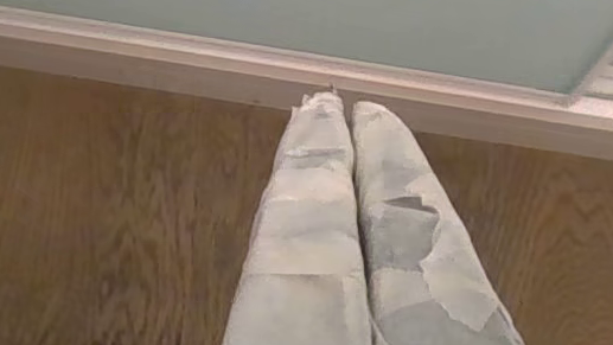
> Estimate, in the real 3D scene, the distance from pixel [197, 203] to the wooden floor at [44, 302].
approximately 17cm
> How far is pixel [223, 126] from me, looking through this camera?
approximately 79cm
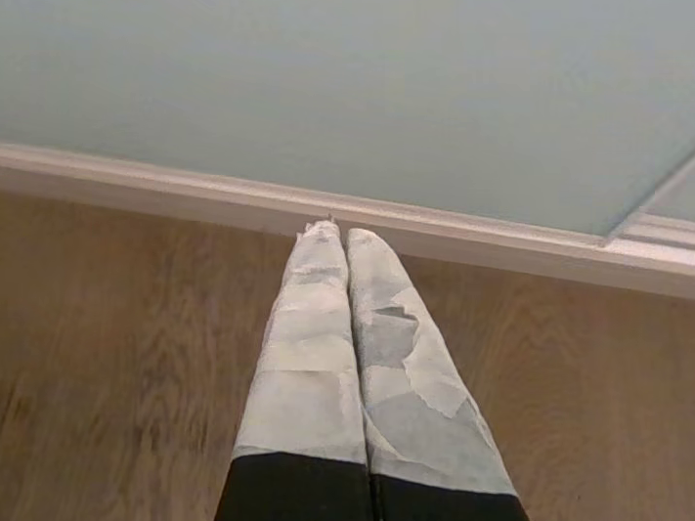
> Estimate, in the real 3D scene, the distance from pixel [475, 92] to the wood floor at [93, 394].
approximately 51cm
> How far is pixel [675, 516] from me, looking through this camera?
approximately 75cm
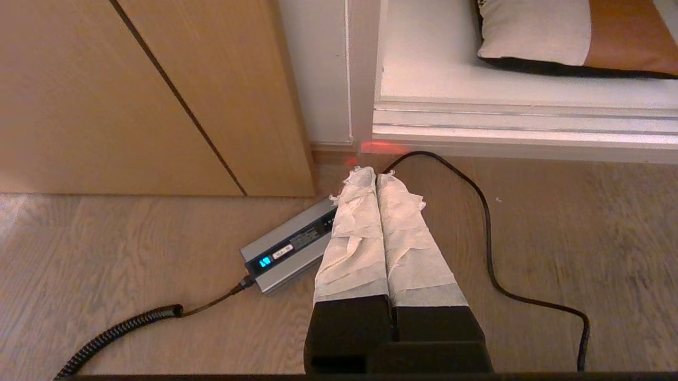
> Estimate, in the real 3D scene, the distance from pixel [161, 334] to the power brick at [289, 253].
approximately 31cm
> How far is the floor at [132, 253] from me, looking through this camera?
approximately 76cm
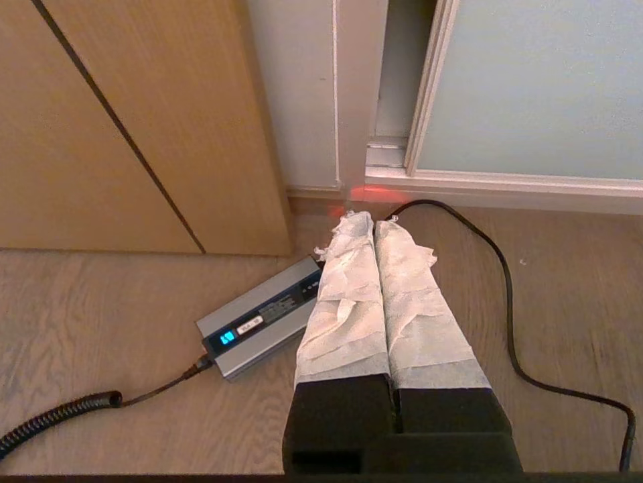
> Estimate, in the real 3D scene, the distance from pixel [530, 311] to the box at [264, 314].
approximately 45cm
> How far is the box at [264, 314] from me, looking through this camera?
approximately 70cm
